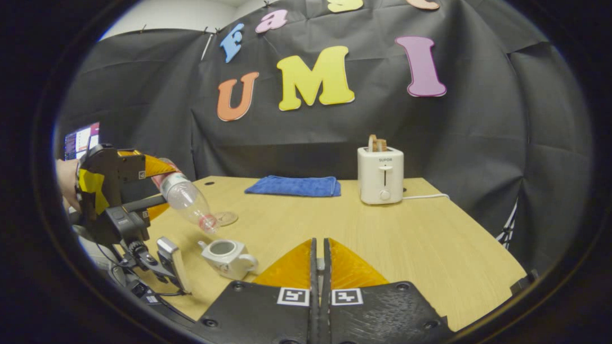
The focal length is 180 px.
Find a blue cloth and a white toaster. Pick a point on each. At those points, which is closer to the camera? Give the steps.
Blue cloth: pixel (277, 186), depth ≈ 67.1 cm
White toaster: pixel (380, 164), depth ≈ 45.9 cm
Compare the depths: 45.9 < 67.1
Answer: white toaster
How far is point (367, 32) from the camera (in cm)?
58.1
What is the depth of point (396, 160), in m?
0.450
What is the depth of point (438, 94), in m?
0.508
